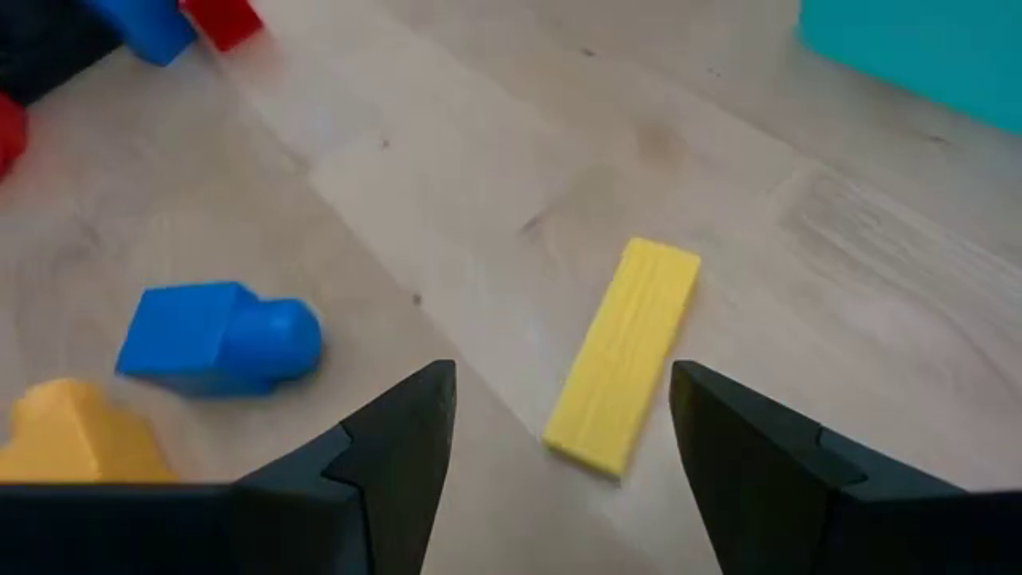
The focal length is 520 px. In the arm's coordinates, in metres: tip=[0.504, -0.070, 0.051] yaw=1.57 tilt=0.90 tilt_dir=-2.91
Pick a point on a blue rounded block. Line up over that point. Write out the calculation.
Blue rounded block: pixel (222, 334)
Going straight down, the gripper lands at: (594, 425)
Error right in the picture ≈ -0.113 m
Error up in the picture ≈ 0.030 m
Picture right, in the arm's axes = (cos(yaw), sin(yaw)) = (cos(1.57), sin(1.57)) = (0.001, 1.000)
Picture up, in the arm's axes = (-sin(yaw), cos(yaw)) = (-1.000, 0.001)
Move = error right · picture right + error up · picture up = -0.113 · (0.001, 1.000) + 0.030 · (-1.000, 0.001) = (-0.030, -0.113) m
New position = tip + move = (0.504, -0.070) + (-0.030, -0.113) = (0.474, -0.183) m
Length of the move = √((-0.030)² + (-0.113)²) = 0.117 m
Already lined up (within 0.02 m)? 0.117 ≥ 0.02, so no
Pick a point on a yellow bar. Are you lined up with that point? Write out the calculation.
Yellow bar: pixel (625, 355)
Going straight down, the gripper lands at: (594, 425)
Error right in the picture ≈ 0.010 m
Error up in the picture ≈ 0.020 m
Picture right, in the arm's axes = (cos(yaw), sin(yaw)) = (cos(1.57), sin(1.57)) = (0.001, 1.000)
Picture up, in the arm's axes = (-sin(yaw), cos(yaw)) = (-1.000, 0.001)
Move = error right · picture right + error up · picture up = 0.010 · (0.001, 1.000) + 0.020 · (-1.000, 0.001) = (-0.020, 0.010) m
New position = tip + move = (0.504, -0.070) + (-0.020, 0.010) = (0.484, -0.060) m
Length of the move = √((-0.020)² + 0.010²) = 0.022 m
Lined up (within 0.02 m)? 0.022 ≥ 0.02, so no
